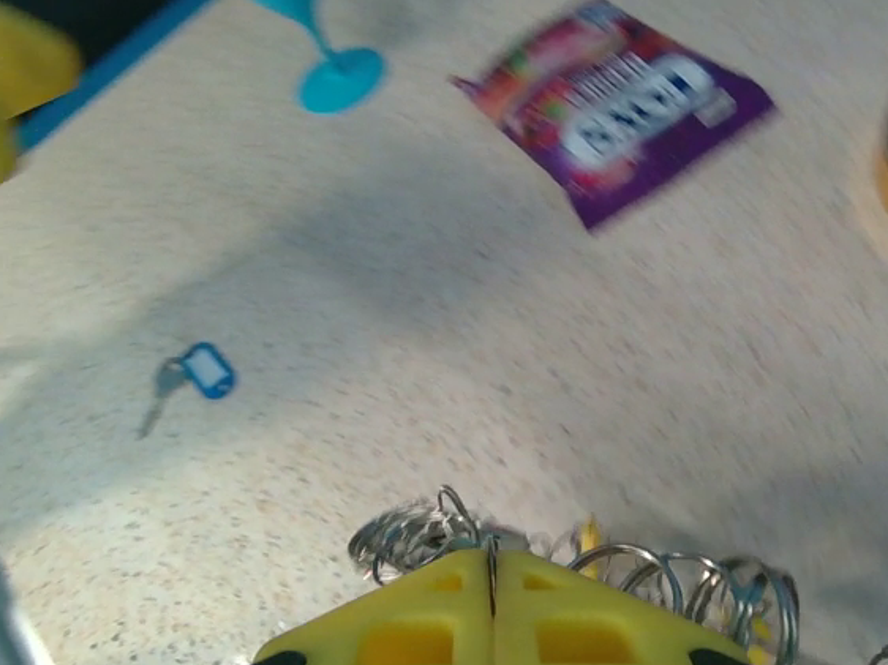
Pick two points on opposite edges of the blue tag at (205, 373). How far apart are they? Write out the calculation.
Physical span ≈ 2.4 cm
Edge pixels: (194, 385), (222, 357)
Apparent span = √((222 − 194)² + (385 − 357)²) = 40 px
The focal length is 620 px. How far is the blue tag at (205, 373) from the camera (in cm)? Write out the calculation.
Distance from the camera = focal length × physical span ÷ apparent span = 620 × 2.4 ÷ 40 = 37.2 cm
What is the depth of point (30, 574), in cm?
34.2
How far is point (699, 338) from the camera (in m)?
0.310
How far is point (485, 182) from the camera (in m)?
0.397
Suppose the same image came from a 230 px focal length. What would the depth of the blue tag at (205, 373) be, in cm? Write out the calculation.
Distance from the camera = focal length × physical span ÷ apparent span = 230 × 2.4 ÷ 40 = 13.8 cm
